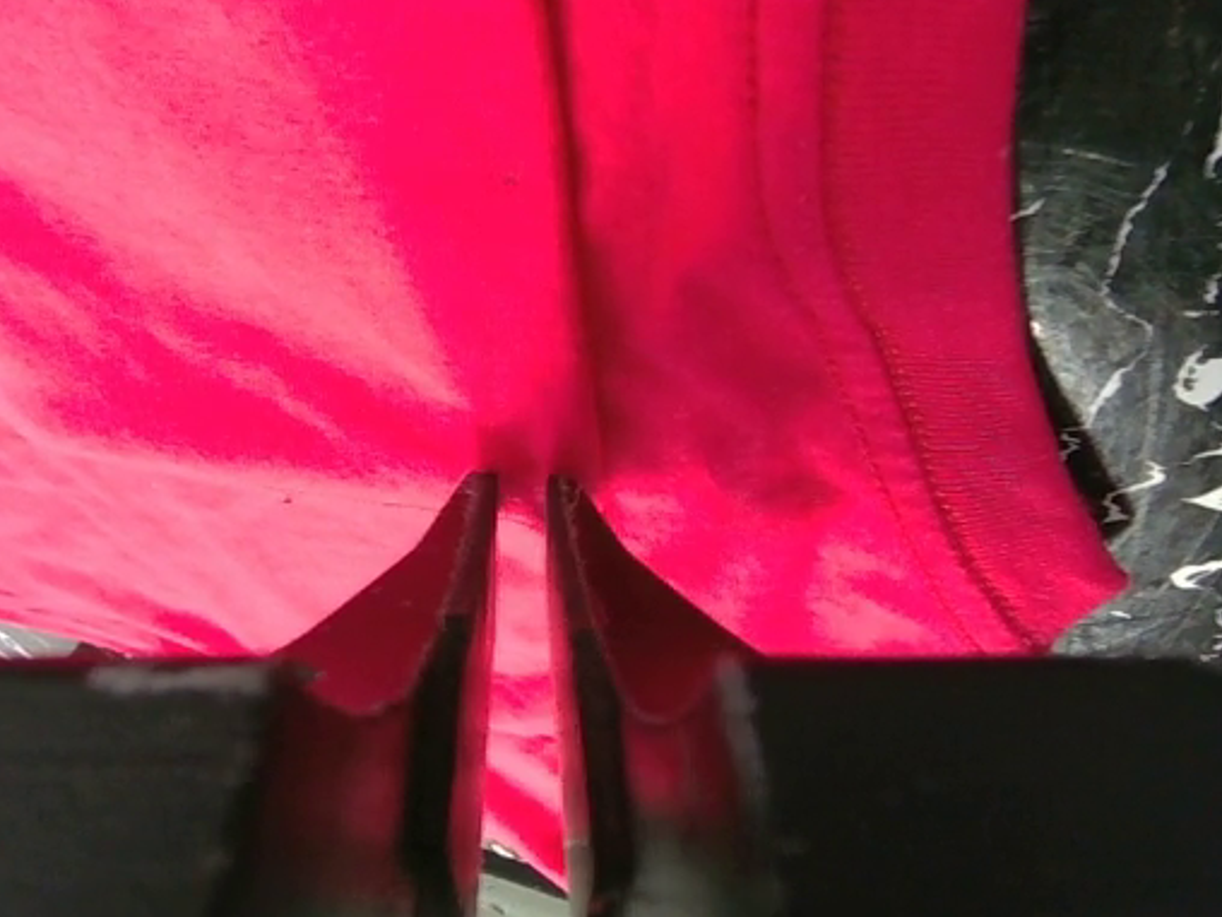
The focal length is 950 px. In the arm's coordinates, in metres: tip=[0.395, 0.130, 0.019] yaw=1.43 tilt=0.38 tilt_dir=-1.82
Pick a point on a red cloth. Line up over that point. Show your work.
Red cloth: at (256, 160)
Going straight down, the gripper lands at: (523, 480)
Offset right in the picture ≈ -0.037 m
Offset up in the picture ≈ 0.051 m
Picture right, in the arm's axes = (cos(yaw), sin(yaw)) = (cos(1.43), sin(1.43)) = (0.140, 0.990)
Picture up, in the arm's axes = (-sin(yaw), cos(yaw)) = (-0.990, 0.140)
Move = offset right × picture right + offset up × picture up = -0.037 × (0.140, 0.990) + 0.051 × (-0.990, 0.140) = (-0.056, -0.029) m
Goal = tip + move = (0.395, 0.130) + (-0.056, -0.029) = (0.339, 0.101) m
Distance to move = √((-0.056)² + (-0.029)²) = 0.063 m
Lined up before the move (within 0.02 m)? 0.063 ≥ 0.02, so no
